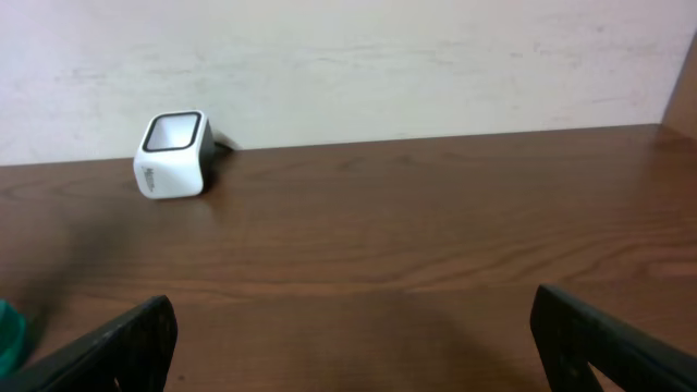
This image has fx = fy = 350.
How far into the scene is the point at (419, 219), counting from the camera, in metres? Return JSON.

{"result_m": 0.404}

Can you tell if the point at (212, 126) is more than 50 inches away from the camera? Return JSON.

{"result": false}

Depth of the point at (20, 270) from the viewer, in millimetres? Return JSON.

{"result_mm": 374}

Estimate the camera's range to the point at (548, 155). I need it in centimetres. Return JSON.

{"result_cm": 52.1}

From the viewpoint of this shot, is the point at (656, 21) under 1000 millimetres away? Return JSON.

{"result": true}

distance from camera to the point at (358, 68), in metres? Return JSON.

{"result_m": 0.545}

